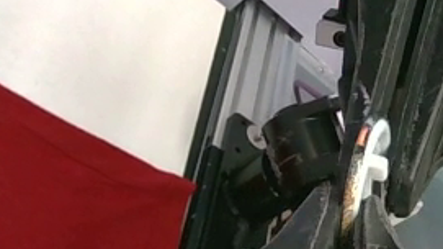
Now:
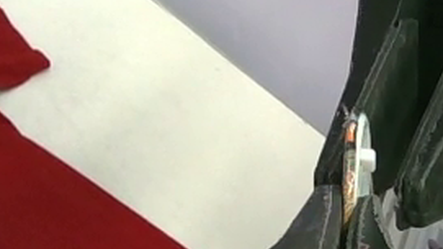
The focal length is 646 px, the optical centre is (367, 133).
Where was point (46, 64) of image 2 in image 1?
out of view
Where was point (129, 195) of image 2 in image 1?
out of view
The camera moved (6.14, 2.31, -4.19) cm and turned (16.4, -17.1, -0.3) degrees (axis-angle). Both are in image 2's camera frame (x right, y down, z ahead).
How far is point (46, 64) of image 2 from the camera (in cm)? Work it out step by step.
Match in image 1: out of view, so can't triangulate
Estimated depth ≈ 62.2 cm
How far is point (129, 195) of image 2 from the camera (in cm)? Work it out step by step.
Match in image 1: out of view, so can't triangulate
Estimated depth ≈ 59.2 cm
